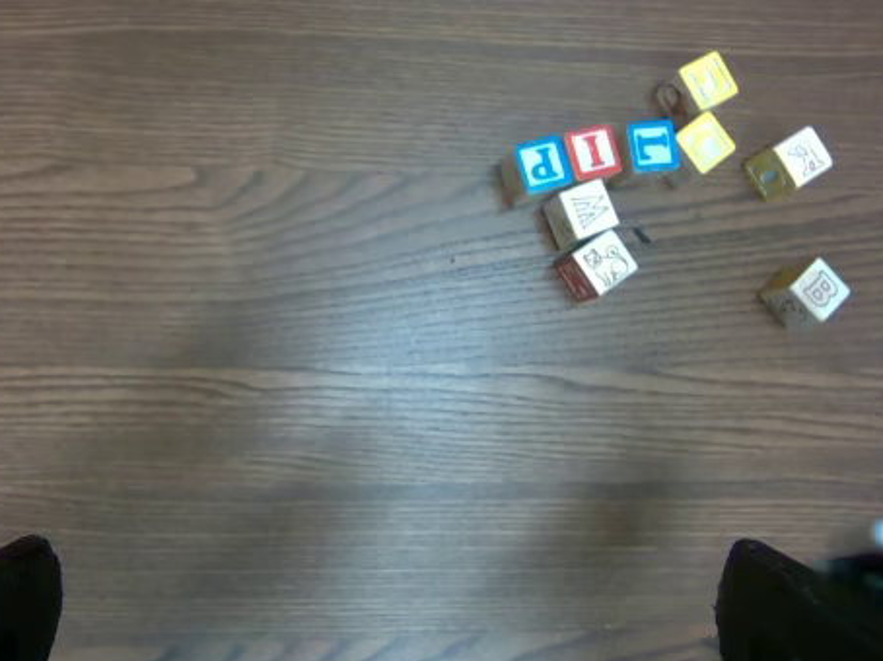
Input: From the yellow cube at (708, 144), is the gripper toward the right or left edge of the image?
Output: Left.
Input: In the frame, are the jaws right or left of the block at (802, 292)?
Output: Left.
Input: Toward the block at (802, 292), does the yellow cube at (708, 144) need to move up or down in the image?
Output: Down.
